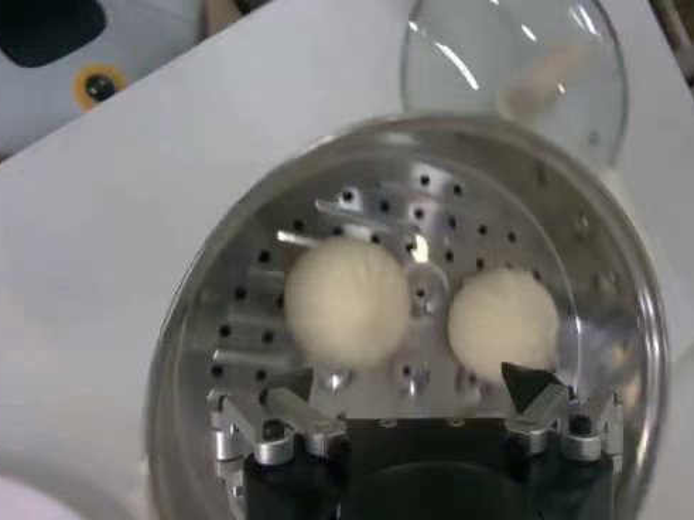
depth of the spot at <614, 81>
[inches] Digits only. 20.3
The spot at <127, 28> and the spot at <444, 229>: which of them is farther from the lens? spot at <127, 28>
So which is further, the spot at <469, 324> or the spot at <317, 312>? spot at <469, 324>
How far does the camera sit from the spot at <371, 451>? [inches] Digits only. 5.7
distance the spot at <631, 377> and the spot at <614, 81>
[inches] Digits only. 15.2
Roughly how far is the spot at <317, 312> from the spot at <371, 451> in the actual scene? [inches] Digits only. 4.2
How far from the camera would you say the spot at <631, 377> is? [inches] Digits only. 11.2
